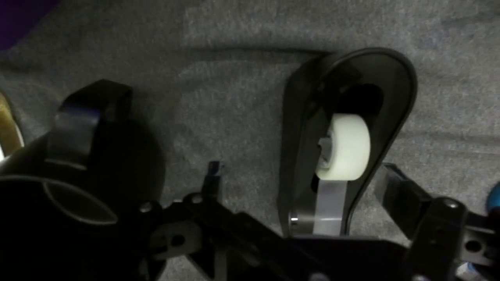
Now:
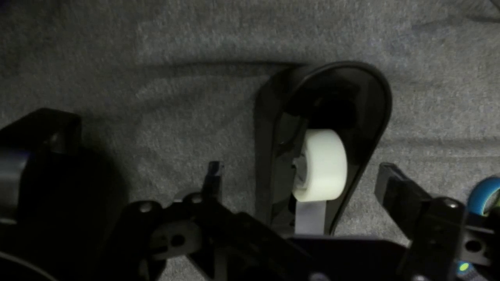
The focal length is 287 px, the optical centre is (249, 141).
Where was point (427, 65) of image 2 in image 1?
[454, 61]
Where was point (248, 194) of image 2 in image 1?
[273, 174]
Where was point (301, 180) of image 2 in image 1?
[325, 160]
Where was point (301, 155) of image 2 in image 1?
[327, 136]
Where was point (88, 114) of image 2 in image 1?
[134, 90]
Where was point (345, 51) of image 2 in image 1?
[374, 43]
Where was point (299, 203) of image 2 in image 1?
[321, 181]
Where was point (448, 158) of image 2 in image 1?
[469, 154]
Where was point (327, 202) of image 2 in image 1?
[348, 182]
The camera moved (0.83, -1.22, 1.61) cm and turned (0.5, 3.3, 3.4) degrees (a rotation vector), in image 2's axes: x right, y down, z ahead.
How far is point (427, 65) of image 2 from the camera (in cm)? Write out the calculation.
In image 1: (454, 61)
Lens distortion: small
With the camera's turn undone = (454, 61) rotated by (-0.5, -3.3, -3.4) degrees = (425, 56)
Shift in y = 56 - 65 = -9 px, too small to triangulate
Estimated depth ≈ 21.6 cm
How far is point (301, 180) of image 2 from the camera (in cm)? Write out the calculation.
In image 1: (325, 160)
Lens distortion: small
With the camera's turn undone = (325, 160) rotated by (-0.5, -3.3, -3.4) degrees = (309, 158)
Shift in y = 158 - 180 = -22 px
Pixels from centre = 158 - 141 = 17 px
Depth = (focal length × move down - pixels from centre × move ahead) / shift = (287 × (-1.22) - 17 × 1.61) / (-22) = (-350.14 - 27.37) / (-22) = -377.51 / (-22) = 17.2 cm
